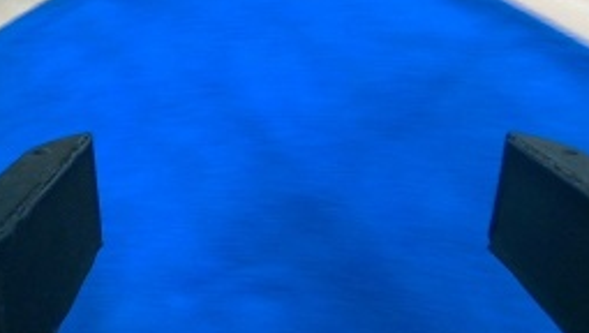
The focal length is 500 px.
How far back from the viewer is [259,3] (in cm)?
21.6

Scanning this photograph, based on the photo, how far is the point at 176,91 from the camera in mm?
194

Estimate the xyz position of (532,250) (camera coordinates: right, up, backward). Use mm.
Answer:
(41, -15, -93)

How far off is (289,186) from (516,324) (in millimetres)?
80

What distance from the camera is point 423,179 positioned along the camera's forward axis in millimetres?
179

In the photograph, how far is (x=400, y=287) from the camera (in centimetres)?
16.2

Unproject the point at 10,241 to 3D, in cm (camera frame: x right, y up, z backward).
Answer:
(-3.8, -1.0, -6.4)

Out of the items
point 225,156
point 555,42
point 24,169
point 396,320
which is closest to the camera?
point 24,169

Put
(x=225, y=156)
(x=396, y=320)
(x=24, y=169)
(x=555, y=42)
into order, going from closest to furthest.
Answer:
(x=24, y=169), (x=396, y=320), (x=225, y=156), (x=555, y=42)

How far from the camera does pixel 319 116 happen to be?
190 millimetres

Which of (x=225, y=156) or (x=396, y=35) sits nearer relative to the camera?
(x=225, y=156)

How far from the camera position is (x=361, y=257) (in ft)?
0.542

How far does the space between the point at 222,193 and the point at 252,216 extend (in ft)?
0.044

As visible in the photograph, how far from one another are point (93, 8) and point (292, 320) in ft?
0.524

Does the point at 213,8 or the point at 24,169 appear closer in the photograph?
the point at 24,169

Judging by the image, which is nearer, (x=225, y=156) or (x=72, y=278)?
(x=72, y=278)

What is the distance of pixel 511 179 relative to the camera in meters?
0.097

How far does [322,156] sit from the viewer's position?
18.2 centimetres

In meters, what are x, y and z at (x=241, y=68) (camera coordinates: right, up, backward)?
(-0.022, 0.040, -0.200)

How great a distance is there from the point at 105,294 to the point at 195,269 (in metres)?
0.029

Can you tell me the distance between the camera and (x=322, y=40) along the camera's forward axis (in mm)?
207

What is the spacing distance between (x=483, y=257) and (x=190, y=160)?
4.05 inches

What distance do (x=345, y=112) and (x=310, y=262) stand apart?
59 mm
